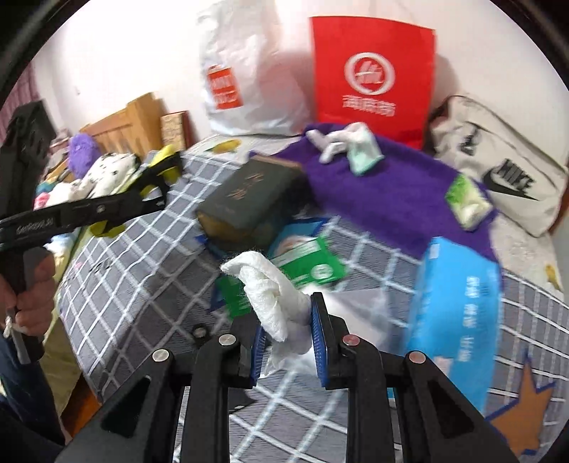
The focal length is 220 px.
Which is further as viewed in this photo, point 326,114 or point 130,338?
point 326,114

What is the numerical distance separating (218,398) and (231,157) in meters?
0.42

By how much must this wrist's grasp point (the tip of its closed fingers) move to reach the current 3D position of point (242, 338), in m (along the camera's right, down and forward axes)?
(-0.020, 0.002, -0.049)

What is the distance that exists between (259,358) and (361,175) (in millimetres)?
315

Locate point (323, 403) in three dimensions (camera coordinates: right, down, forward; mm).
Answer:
(29, 134, 145)

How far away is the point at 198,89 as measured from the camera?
579 mm

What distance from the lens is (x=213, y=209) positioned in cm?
21.5

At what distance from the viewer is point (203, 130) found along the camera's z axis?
2.339 feet

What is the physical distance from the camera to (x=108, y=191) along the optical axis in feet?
2.65

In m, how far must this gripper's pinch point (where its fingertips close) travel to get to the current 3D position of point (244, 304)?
0.09

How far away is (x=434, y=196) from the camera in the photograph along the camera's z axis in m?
0.29

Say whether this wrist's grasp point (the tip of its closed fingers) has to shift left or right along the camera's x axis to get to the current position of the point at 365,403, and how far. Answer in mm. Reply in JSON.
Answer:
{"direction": "right", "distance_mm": 20}

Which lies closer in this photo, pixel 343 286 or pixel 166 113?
pixel 343 286

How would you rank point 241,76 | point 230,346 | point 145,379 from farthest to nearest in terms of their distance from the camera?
point 241,76, point 230,346, point 145,379

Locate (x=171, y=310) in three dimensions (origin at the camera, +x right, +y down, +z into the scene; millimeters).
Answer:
(-128, 74, 207)

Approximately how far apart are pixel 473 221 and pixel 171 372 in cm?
35.1

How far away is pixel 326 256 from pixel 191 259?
16.1 cm

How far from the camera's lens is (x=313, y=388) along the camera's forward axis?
0.508 ft

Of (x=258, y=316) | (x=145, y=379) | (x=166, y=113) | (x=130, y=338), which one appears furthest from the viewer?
(x=166, y=113)

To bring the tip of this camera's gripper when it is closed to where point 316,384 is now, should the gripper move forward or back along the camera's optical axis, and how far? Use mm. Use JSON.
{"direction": "forward", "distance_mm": 28}

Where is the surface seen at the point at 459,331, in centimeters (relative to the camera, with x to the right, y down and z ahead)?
(12.9, 6.7, 11.8)

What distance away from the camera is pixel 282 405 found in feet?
0.48

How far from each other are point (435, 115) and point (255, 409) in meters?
0.56

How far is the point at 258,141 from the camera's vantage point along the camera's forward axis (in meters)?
0.44

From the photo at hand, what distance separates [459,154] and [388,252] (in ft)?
0.83

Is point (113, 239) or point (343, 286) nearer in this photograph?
point (343, 286)

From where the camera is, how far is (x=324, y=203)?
0.27 m
